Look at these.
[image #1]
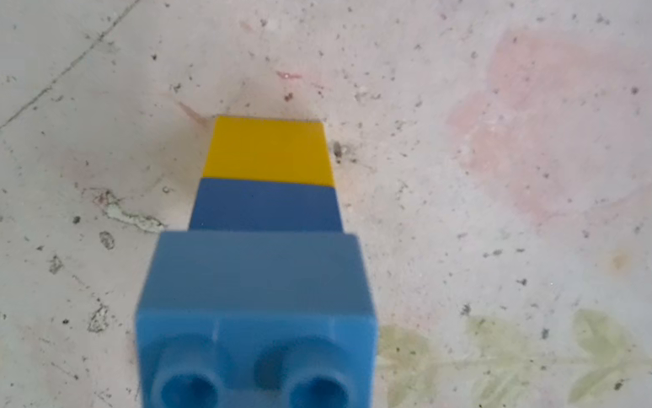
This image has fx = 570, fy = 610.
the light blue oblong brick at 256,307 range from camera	7.6 centimeters
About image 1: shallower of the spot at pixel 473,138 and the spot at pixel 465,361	the spot at pixel 473,138
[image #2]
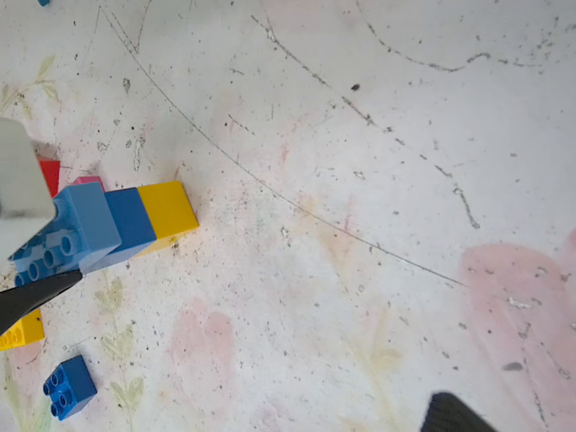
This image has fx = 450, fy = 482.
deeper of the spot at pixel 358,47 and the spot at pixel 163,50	the spot at pixel 163,50
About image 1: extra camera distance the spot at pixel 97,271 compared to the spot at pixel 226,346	10.8 centimeters
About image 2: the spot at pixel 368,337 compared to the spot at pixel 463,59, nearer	the spot at pixel 463,59
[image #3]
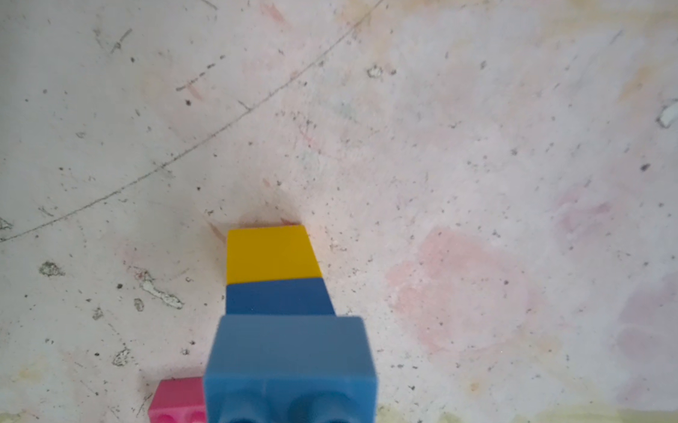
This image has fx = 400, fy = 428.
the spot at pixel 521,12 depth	15.4 centimeters
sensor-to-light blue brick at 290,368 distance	7.2 centimeters
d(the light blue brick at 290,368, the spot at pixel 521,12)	14.1 centimeters
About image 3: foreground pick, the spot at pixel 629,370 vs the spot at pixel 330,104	the spot at pixel 330,104
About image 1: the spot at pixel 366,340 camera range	7.8 centimeters
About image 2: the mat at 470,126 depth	20.4 centimeters
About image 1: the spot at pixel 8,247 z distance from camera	17.7 centimeters
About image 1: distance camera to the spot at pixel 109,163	16.7 centimeters
